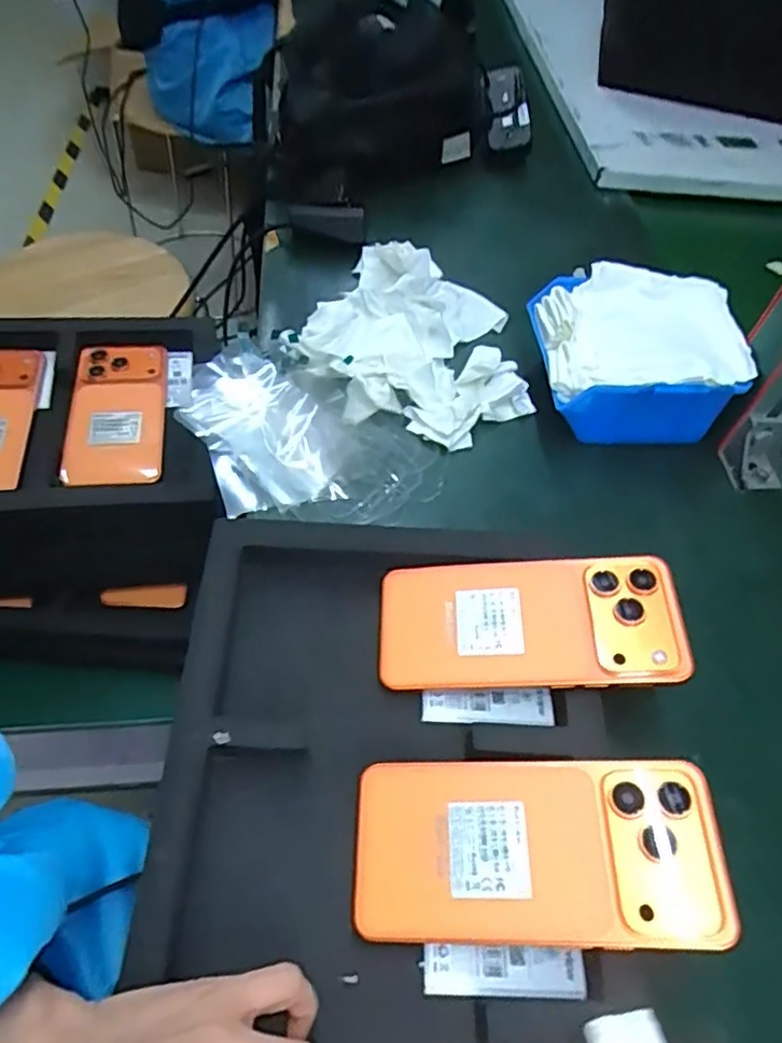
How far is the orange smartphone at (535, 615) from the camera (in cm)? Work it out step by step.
Opposite edges: (379, 633), (683, 619)
Physical size across the line of sight ≈ 17.0 cm
Size in pixels = sqrt((683 - 379)^2 + (633 - 619)^2) = 304 px
Focal length ≈ 660 px
Distance from the camera = focal length * physical size / size in pixels = 660 * 17.0 / 304 = 36.9 cm
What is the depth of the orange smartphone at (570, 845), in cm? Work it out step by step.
Opposite edges: (355, 860), (727, 860)
Physical size across the line of sight ≈ 17.1 cm
Size in pixels = 727 - 355 = 372 px
Distance from the camera = focal length * physical size / size in pixels = 660 * 17.1 / 372 = 30.3 cm
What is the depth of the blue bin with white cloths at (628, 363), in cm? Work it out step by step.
Opposite edges: (540, 352), (751, 352)
Physical size across the line of sight ≈ 16.3 cm
Size in pixels = 751 - 540 = 211 px
Distance from the camera = focal length * physical size / size in pixels = 660 * 16.3 / 211 = 51.0 cm
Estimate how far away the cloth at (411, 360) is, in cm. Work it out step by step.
Opposite edges: (354, 270), (533, 414)
Physical size across the line of sight ≈ 18.6 cm
Size in pixels = sqrt((533 - 354)^2 + (414 - 270)^2) = 230 px
Distance from the camera = focal length * physical size / size in pixels = 660 * 18.6 / 230 = 53.4 cm
